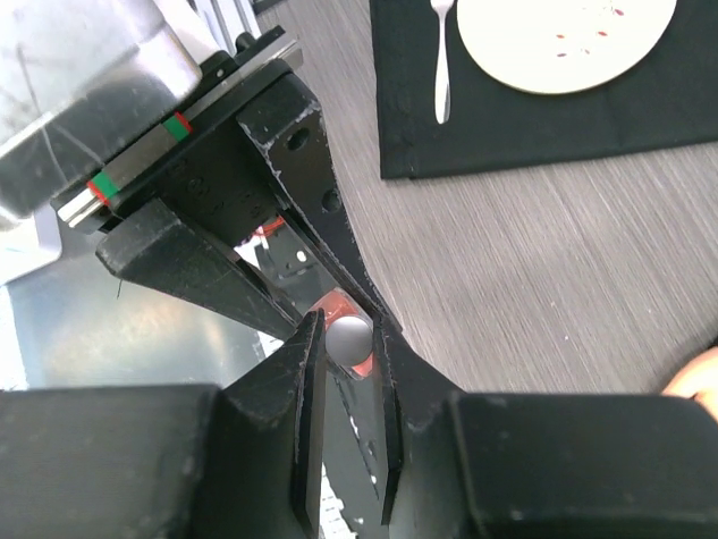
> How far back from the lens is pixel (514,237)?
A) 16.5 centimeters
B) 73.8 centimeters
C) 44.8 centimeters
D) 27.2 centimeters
C
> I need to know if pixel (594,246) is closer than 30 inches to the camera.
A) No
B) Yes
B
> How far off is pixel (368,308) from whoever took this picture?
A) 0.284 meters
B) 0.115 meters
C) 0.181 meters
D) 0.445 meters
C
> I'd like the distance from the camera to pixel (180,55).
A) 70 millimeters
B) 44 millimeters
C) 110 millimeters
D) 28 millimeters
A
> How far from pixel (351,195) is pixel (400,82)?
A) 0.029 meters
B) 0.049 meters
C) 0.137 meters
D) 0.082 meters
C
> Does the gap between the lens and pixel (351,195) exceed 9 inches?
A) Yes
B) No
A
